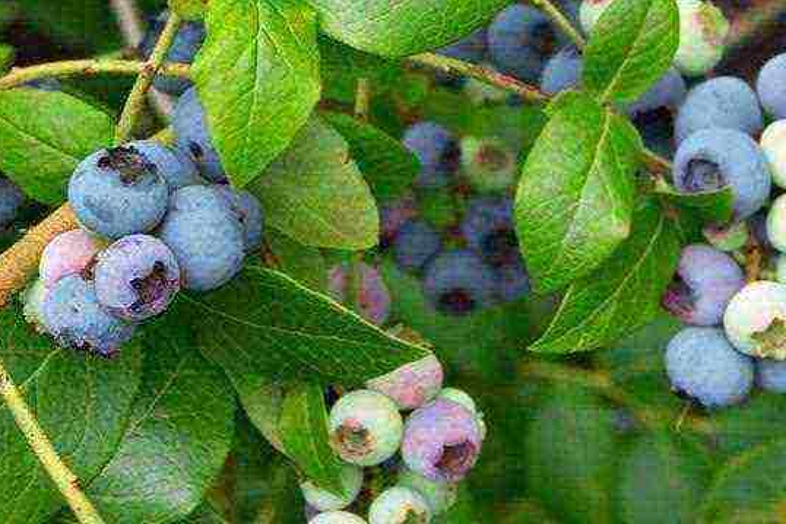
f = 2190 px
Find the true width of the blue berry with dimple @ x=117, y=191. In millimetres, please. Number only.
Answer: 12
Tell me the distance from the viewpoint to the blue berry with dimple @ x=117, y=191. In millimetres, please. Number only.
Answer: 271
